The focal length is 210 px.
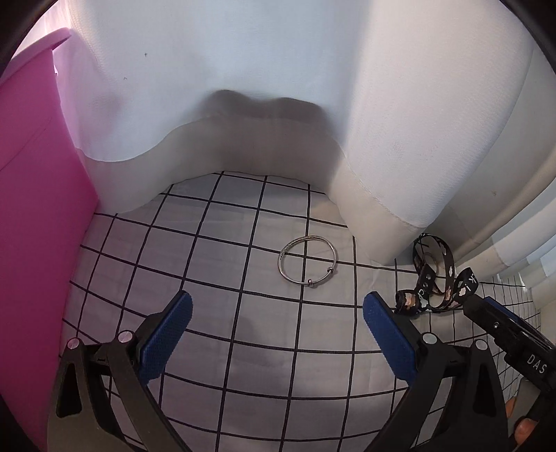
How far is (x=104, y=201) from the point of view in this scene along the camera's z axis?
157 millimetres

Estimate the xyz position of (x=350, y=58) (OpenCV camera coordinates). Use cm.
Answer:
(4.8, -11.7, 10.1)

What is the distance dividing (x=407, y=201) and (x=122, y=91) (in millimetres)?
195

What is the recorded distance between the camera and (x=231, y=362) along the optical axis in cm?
12.9

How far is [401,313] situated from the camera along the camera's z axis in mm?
145

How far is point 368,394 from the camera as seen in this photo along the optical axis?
4.95 inches

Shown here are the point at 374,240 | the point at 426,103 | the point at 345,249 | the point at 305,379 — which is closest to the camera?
the point at 426,103

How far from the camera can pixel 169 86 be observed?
0.355ft

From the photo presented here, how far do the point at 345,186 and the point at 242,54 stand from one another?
0.453 ft

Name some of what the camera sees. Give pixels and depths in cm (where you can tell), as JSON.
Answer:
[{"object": "grid-patterned cloth", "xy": [243, 348], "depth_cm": 13.6}, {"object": "silver bangle", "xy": [308, 261]}, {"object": "pink panel", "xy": [35, 209]}]

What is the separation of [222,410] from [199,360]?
0.042 meters

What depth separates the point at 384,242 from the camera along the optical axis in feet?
0.524

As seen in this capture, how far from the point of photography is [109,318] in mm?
123

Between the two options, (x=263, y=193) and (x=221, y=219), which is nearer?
(x=221, y=219)

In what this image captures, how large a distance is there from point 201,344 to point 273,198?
0.479 ft

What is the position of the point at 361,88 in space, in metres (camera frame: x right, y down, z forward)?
(0.051, -0.090, 0.103)

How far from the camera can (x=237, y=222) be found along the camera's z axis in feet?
0.615

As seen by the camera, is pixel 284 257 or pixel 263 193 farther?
pixel 263 193
